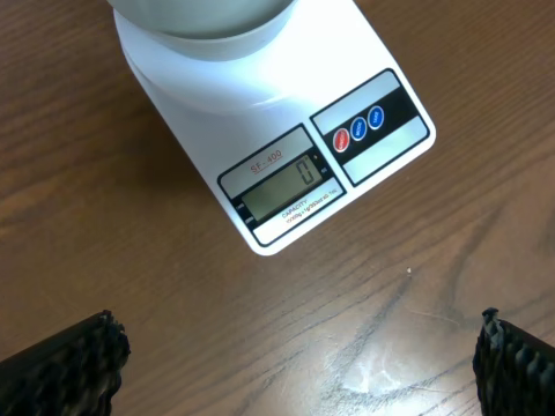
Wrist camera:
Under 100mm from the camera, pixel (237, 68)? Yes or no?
no
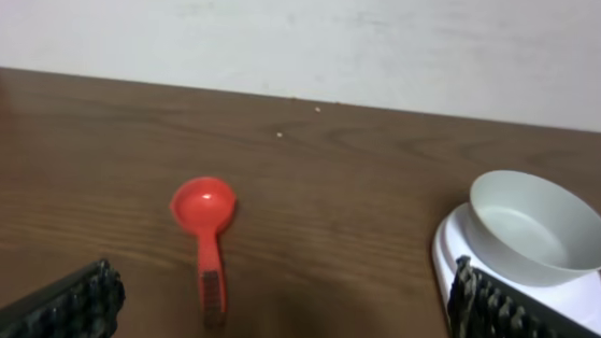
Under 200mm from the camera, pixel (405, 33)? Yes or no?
no
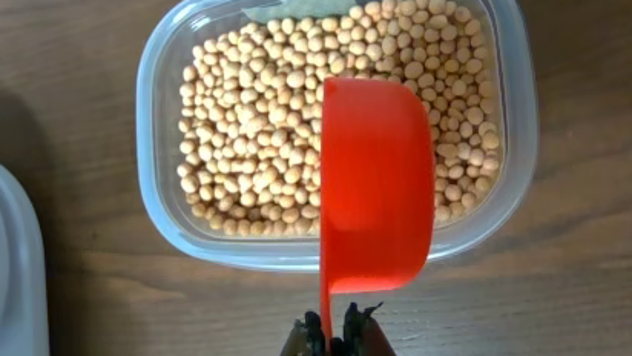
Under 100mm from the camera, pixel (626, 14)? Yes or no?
no
